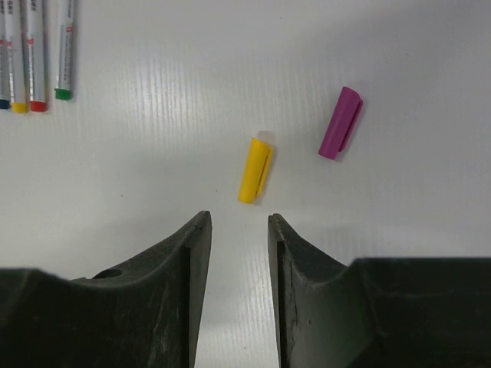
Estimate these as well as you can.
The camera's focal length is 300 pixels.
Input: Scanning the image column by column from right to left, which do you reach first, the yellow cap at (255, 169) or the purple cap at (340, 123)?
Output: the purple cap
Input: Suppose someone at the camera is told the yellow cap at (255, 169) is rightward of the purple cap at (340, 123). Were they told the truth?
Output: no
